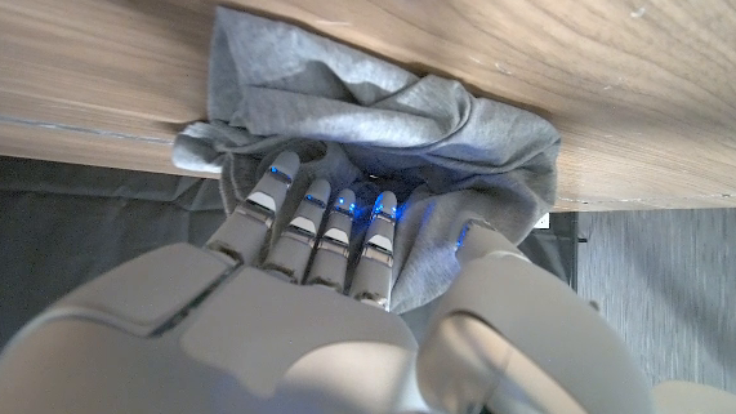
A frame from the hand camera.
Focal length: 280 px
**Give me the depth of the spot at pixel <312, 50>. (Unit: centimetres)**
10.7

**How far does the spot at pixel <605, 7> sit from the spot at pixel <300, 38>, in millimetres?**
97

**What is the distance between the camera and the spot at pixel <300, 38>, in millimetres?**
105

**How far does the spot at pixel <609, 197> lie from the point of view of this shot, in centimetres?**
53.2

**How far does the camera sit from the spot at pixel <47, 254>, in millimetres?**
426

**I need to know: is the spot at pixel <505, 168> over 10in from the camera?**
Nope

